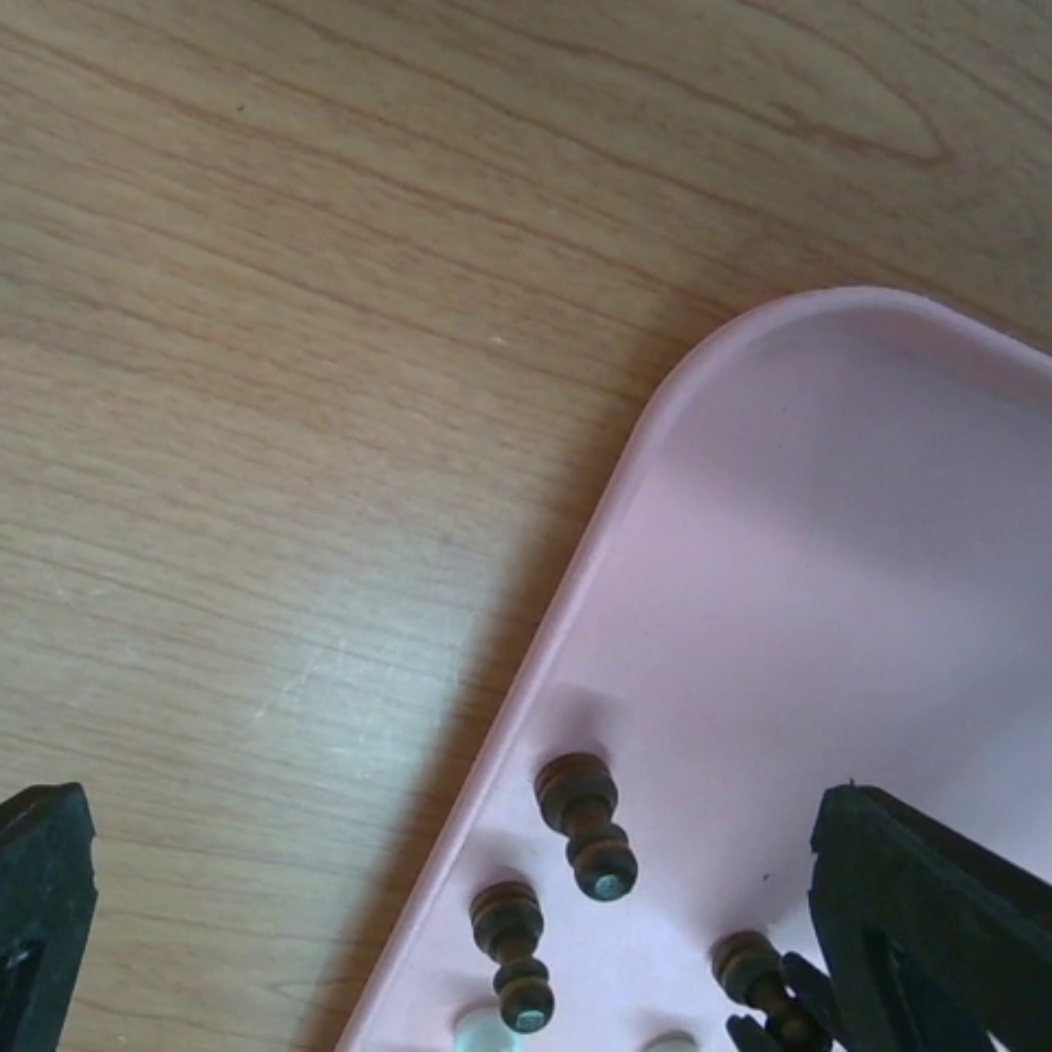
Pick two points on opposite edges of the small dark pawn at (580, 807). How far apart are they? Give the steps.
Real span ≈ 2.8 cm
Opposite edges: (564, 756), (611, 900)
Apparent span = √((611 − 564)² + (900 − 756)²) = 151 px
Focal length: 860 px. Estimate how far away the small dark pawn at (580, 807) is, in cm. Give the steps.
Distance = focal length × real span / apparent span = 860 × 2.8 / 151 = 15.9 cm
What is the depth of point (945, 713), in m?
0.179
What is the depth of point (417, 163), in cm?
12.8
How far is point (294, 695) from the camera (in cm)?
16.2
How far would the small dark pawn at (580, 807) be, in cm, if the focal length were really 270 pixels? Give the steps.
Distance = focal length × real span / apparent span = 270 × 2.8 / 151 = 5.0 cm
